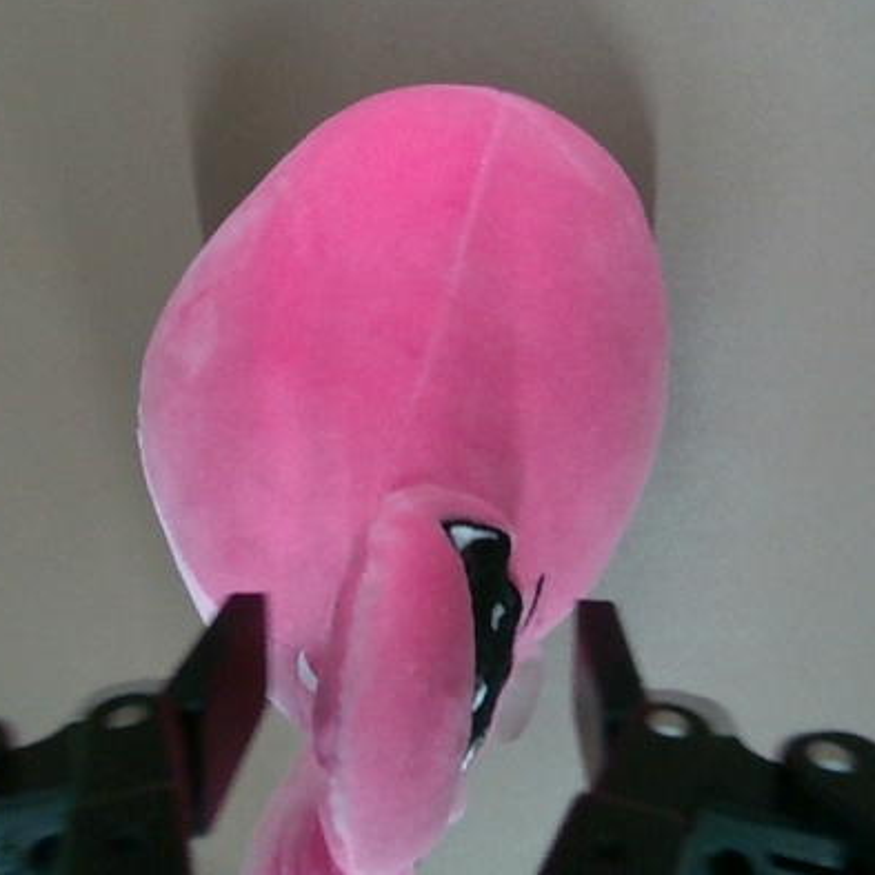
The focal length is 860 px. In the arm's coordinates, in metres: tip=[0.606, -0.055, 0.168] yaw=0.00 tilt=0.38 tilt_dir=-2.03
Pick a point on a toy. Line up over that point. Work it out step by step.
Toy: pixel (400, 365)
Going straight down, the gripper lands at: (418, 676)
Offset right in the picture ≈ -0.010 m
Offset up in the picture ≈ 0.048 m
Picture right, in the arm's axes = (cos(yaw), sin(yaw)) = (cos(0.00), sin(0.00)) = (1.000, 0.000)
Picture up, in the arm's axes = (-sin(yaw), cos(yaw)) = (0.000, 1.000)
Move = offset right × picture right + offset up × picture up = -0.010 × (1.000, 0.000) + 0.048 × (0.000, 1.000) = (-0.010, 0.048) m
New position = tip + move = (0.606, -0.055) + (-0.010, 0.048) = (0.596, -0.007) m
Length of the move = √((-0.010)² + 0.048²) = 0.049 m
Lined up already (within 0.02 m)? 0.049 ≥ 0.02, so no
